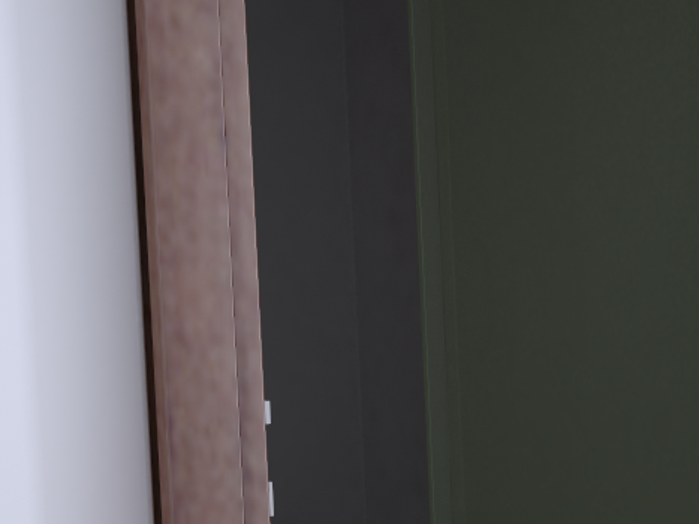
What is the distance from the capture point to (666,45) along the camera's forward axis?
1744 millimetres

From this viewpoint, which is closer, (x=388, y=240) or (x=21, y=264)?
(x=21, y=264)

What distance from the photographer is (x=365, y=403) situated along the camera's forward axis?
417 cm

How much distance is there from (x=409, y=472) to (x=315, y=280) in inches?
26.0

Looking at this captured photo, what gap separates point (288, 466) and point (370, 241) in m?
0.74

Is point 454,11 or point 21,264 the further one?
point 454,11

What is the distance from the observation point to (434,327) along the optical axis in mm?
2157

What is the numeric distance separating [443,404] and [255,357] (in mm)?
1236

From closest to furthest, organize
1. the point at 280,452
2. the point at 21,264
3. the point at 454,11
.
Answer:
1. the point at 21,264
2. the point at 454,11
3. the point at 280,452

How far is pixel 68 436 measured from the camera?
927 mm

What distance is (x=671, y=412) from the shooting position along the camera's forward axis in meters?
1.75

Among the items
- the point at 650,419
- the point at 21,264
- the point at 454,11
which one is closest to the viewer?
the point at 21,264

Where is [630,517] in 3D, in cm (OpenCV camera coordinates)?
(38, 35, 181)

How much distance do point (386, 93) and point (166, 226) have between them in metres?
3.16

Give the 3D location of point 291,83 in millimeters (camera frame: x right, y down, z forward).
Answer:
(-181, -547, 4120)

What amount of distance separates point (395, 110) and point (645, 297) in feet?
7.49

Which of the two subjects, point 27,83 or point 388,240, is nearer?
point 27,83

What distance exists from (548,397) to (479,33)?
57 centimetres

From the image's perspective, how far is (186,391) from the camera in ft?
3.02

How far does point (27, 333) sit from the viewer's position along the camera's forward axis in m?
0.92

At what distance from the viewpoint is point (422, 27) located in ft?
7.13

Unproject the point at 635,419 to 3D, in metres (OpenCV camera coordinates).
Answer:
(0.39, 0.21, 1.80)

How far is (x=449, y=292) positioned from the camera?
84.4 inches
